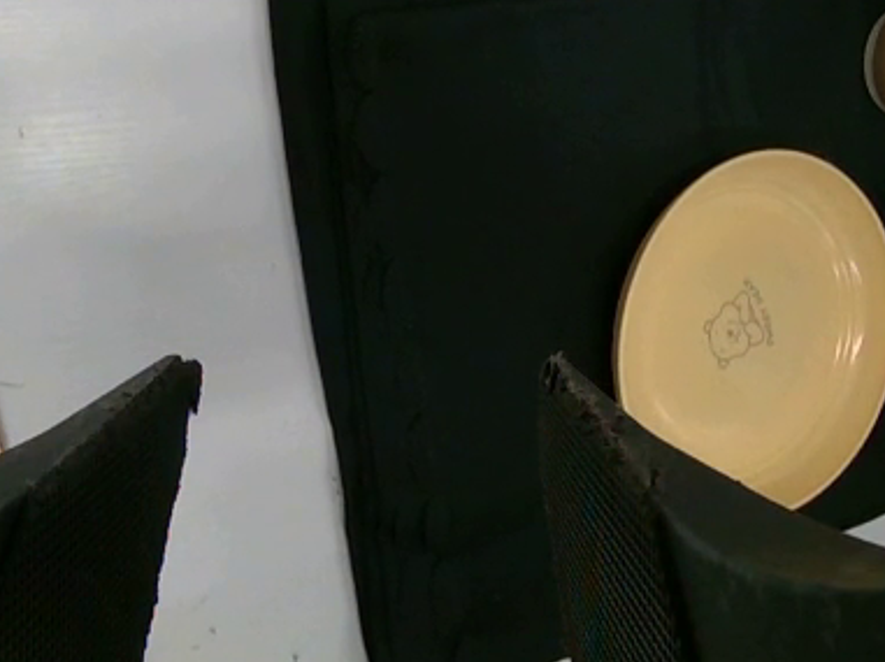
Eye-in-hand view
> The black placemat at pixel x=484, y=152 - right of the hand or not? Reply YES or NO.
YES.
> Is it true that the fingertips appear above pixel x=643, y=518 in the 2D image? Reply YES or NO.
YES.
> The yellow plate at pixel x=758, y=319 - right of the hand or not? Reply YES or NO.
YES.
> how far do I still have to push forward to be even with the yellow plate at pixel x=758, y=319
The yellow plate at pixel x=758, y=319: 22 cm.
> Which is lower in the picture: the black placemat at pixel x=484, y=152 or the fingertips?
In the picture, the fingertips appear lower than the black placemat at pixel x=484, y=152.
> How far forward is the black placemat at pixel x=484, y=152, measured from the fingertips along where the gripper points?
23 cm along the approach axis.
